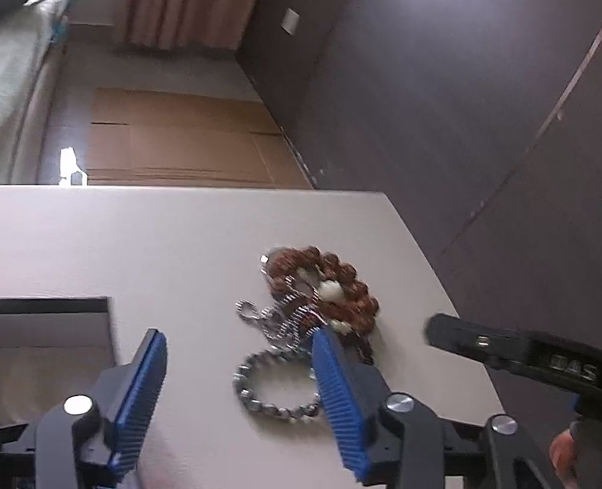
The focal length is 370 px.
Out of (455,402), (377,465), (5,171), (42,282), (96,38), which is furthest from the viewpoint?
(96,38)

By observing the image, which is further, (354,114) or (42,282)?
(354,114)

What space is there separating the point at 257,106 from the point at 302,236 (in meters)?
1.220

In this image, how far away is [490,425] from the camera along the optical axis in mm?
74

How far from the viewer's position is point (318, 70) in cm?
112.0

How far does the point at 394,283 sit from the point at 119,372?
11.75 inches

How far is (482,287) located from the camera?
0.691m

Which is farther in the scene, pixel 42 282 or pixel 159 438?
pixel 42 282

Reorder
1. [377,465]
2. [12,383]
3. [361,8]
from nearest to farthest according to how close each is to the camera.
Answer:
1. [377,465]
2. [12,383]
3. [361,8]

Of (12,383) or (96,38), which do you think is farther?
(96,38)

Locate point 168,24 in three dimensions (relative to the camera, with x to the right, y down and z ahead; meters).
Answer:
(-0.530, -0.939, 1.289)

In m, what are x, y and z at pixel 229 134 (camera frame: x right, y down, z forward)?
(-0.237, -0.377, 1.206)

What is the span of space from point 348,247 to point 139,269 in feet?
0.645

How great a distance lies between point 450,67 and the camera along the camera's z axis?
711 mm

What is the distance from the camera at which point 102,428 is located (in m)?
0.067

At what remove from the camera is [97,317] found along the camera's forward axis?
167 millimetres

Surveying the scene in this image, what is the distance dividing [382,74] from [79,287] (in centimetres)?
90.8

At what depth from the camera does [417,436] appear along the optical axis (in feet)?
0.235

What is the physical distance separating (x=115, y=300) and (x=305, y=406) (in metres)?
0.149

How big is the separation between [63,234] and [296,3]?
132.3cm

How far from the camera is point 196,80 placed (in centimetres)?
139.1

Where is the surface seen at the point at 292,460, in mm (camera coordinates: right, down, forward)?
(-1, 137, 206)

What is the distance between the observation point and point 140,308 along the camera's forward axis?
231mm
